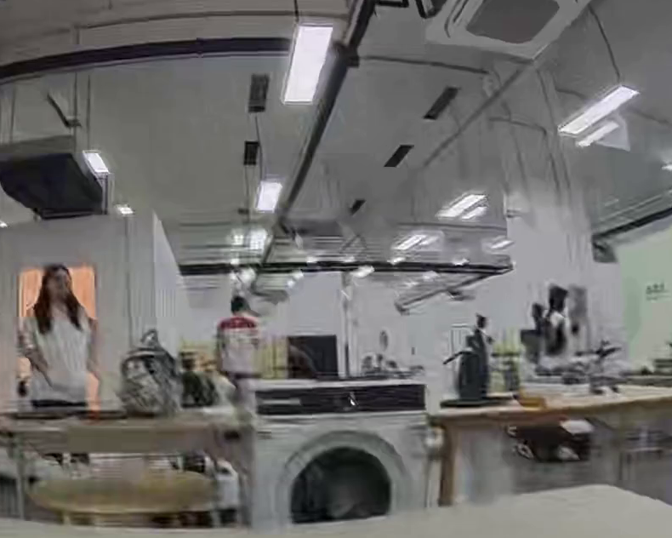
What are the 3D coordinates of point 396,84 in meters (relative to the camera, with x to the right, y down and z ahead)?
(1.150, -2.983, 7.835)

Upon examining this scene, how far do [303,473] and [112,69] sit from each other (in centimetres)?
661.5

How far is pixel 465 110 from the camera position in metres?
8.736

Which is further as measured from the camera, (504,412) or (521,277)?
(521,277)

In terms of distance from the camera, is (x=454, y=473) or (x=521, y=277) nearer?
(x=454, y=473)

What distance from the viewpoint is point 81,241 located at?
607.2 centimetres

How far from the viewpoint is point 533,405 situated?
5.805ft

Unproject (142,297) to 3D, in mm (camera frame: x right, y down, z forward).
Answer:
(-2577, 347, 6162)

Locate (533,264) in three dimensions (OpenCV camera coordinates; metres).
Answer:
(2.903, -0.173, 6.941)

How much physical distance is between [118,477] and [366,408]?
1.101m

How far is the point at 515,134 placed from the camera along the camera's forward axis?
23.841ft

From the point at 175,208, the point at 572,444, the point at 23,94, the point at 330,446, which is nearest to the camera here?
the point at 330,446

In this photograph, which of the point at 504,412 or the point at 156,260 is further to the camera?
the point at 156,260

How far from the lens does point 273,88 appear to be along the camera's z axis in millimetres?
7574

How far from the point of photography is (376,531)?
3.012 feet

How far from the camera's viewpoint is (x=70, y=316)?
272.8 cm

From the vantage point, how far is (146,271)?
6.266 metres

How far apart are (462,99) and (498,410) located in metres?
7.699

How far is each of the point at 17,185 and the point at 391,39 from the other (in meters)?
5.338

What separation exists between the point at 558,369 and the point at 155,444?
4036 millimetres

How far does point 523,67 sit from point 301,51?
334.3 cm

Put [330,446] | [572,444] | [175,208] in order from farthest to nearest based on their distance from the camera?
[175,208] → [572,444] → [330,446]

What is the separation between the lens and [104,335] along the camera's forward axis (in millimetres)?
5858
